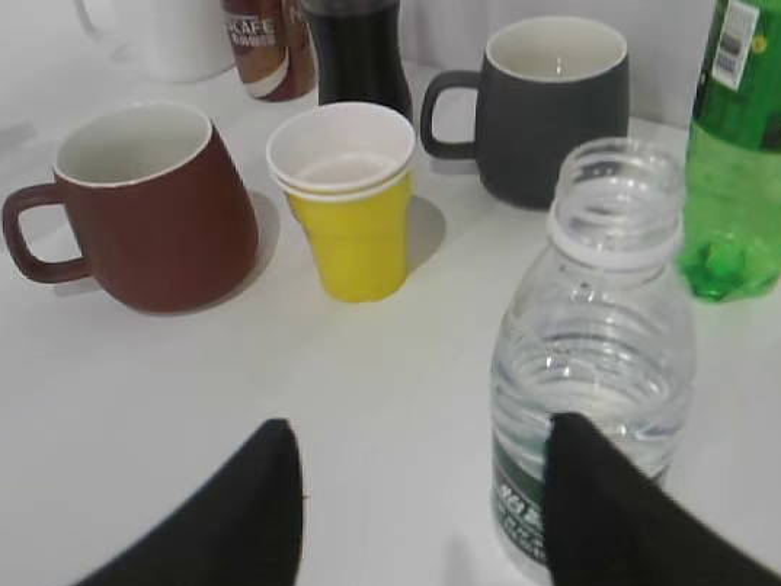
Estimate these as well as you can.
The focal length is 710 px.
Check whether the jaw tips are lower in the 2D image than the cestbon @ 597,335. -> Yep.
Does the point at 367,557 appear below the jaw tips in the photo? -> Yep.
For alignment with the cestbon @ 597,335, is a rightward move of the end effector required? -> Yep.
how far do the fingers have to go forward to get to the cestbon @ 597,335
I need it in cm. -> Roughly 6.9 cm.
